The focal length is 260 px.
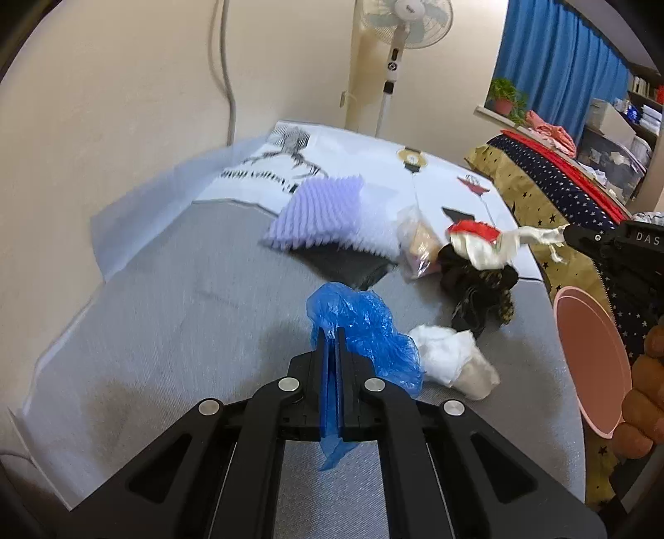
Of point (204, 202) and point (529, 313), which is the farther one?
point (204, 202)

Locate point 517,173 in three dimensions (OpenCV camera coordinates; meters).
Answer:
(0.613, -0.320, 0.636)

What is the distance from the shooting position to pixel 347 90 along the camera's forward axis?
109.5 centimetres

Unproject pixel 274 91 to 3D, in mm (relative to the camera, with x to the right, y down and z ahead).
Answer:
(-113, -348, 400)

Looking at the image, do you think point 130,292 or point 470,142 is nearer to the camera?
point 130,292

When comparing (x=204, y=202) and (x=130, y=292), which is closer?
(x=130, y=292)

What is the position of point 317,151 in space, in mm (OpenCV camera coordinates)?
(-26, -216, 426)

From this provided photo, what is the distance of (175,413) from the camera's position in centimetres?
11.9

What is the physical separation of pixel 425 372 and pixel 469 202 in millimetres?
329

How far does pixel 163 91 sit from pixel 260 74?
226 millimetres

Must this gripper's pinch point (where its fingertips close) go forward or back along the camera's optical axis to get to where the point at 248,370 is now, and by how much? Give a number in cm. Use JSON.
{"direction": "forward", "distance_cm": 2.1}

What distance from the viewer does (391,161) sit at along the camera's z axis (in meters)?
0.428

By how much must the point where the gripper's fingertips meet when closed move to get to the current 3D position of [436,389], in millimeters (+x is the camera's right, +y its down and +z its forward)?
(74, 50, 26)

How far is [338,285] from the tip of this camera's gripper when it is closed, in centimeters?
2.8

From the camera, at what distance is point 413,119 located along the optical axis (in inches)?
49.30

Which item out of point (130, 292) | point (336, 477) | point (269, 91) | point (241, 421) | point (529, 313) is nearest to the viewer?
point (241, 421)

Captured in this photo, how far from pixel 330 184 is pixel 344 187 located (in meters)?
0.018

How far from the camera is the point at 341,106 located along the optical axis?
1077mm

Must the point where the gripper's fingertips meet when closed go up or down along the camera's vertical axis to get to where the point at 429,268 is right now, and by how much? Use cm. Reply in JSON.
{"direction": "up", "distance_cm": 3.7}

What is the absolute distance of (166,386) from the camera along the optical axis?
0.426ft

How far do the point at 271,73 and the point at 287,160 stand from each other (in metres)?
0.192

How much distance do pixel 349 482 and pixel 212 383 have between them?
0.342 ft

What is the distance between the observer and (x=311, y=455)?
0.391 feet

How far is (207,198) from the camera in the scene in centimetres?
28.0

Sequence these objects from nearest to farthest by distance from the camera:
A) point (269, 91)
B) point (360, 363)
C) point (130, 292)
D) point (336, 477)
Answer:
point (360, 363)
point (336, 477)
point (130, 292)
point (269, 91)

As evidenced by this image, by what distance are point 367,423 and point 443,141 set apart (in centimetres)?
163.5

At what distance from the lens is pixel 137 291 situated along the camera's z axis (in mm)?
174
